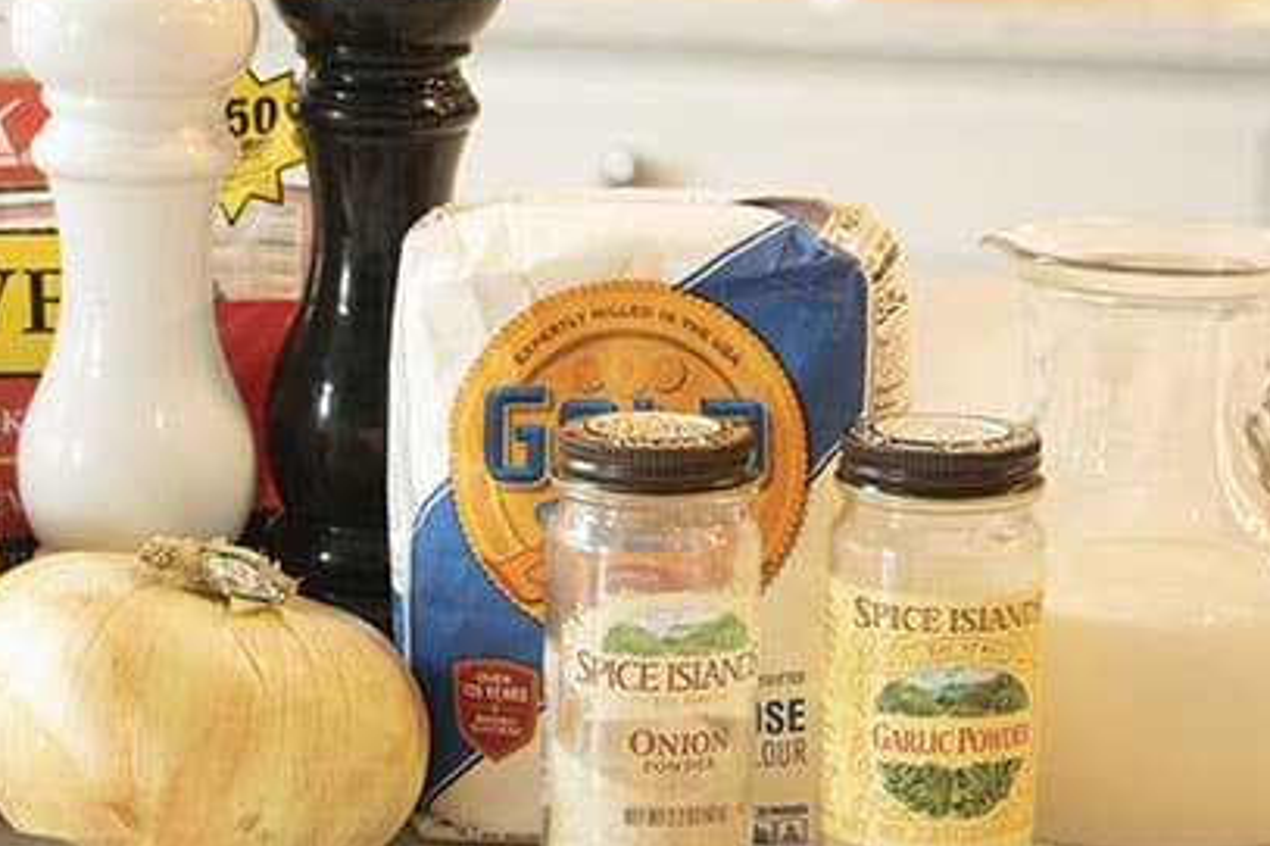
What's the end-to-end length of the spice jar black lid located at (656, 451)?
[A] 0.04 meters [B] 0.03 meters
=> A
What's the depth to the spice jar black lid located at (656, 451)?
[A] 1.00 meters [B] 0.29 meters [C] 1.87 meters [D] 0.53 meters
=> A
